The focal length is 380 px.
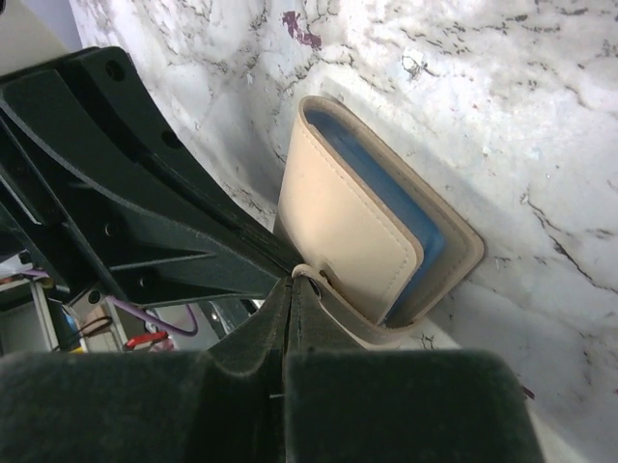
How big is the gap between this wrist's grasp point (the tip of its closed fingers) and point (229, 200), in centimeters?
4.5

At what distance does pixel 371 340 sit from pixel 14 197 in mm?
141

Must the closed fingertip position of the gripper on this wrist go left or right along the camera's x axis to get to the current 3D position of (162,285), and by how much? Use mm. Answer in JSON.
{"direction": "left", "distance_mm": 63}

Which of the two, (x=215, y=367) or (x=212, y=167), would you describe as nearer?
(x=215, y=367)

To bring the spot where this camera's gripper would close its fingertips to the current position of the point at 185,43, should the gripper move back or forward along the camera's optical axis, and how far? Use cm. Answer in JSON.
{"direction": "forward", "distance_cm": 8.3}

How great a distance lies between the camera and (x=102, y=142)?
13.7cm

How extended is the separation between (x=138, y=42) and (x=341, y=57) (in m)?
0.259

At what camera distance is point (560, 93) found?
0.080m

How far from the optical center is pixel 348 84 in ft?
0.430

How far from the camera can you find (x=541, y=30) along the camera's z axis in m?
0.079

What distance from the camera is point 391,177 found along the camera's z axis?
0.124m

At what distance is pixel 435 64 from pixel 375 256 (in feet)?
0.185

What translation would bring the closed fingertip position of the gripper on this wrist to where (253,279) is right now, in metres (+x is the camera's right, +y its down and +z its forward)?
(-0.018, -0.001, 0.005)

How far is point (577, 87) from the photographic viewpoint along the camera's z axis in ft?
0.254

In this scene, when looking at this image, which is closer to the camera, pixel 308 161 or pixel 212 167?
pixel 308 161

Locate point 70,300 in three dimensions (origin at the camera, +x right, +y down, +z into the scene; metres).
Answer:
(-0.104, 0.029, 0.161)

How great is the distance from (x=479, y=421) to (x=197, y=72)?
24.9cm

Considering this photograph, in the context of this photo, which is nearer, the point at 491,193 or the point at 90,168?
the point at 491,193

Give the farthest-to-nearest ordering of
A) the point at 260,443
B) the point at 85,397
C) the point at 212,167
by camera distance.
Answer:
the point at 212,167 > the point at 260,443 > the point at 85,397

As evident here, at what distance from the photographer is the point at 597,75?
7.4 cm

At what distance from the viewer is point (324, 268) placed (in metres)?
0.143

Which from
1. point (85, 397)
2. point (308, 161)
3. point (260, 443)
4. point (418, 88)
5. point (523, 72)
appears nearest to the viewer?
point (85, 397)

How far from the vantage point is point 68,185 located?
14.2 cm

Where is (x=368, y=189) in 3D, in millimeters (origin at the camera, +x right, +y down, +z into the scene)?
(17, -13, 114)

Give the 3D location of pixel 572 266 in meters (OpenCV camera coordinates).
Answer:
(0.063, 0.008, 0.091)

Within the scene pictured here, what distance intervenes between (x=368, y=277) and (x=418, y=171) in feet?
0.122
